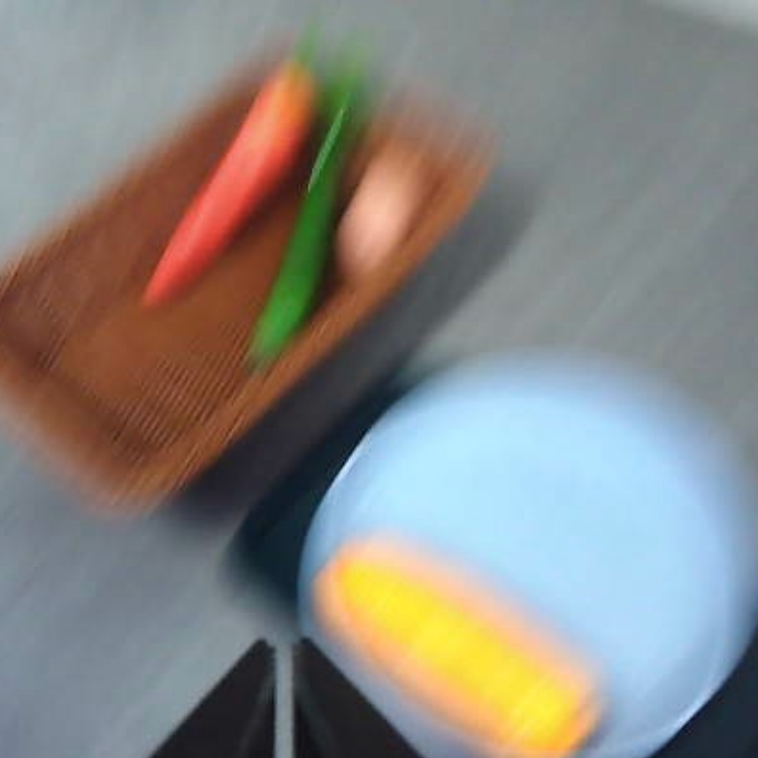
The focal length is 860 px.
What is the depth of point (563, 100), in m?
0.661
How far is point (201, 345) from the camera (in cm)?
55.6
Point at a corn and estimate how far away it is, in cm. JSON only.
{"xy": [456, 657], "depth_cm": 37.7}
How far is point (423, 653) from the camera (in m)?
0.383
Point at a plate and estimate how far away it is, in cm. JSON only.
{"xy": [590, 481], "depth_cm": 46.1}
